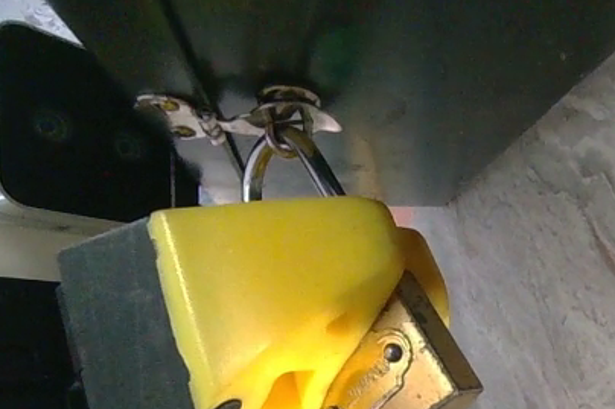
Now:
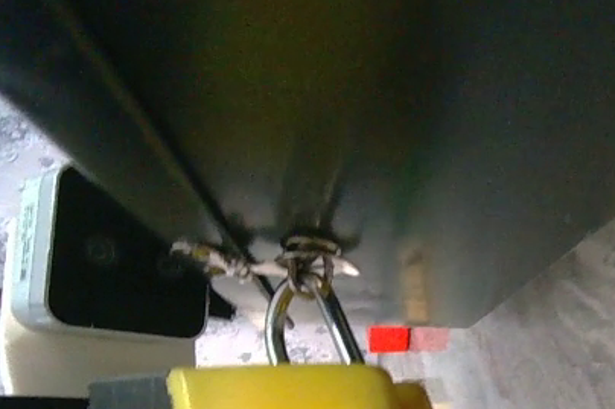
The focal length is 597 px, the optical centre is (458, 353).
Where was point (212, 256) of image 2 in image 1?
moved
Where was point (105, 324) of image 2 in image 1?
moved
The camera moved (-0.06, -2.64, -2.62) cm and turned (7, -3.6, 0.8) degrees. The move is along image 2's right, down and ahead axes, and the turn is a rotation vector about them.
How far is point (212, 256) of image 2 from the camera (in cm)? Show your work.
Match in image 1: it moved, so can't triangulate
Depth ≈ 12.6 cm
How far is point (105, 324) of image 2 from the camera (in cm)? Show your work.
Match in image 1: it moved, so can't triangulate
Depth ≈ 14.8 cm
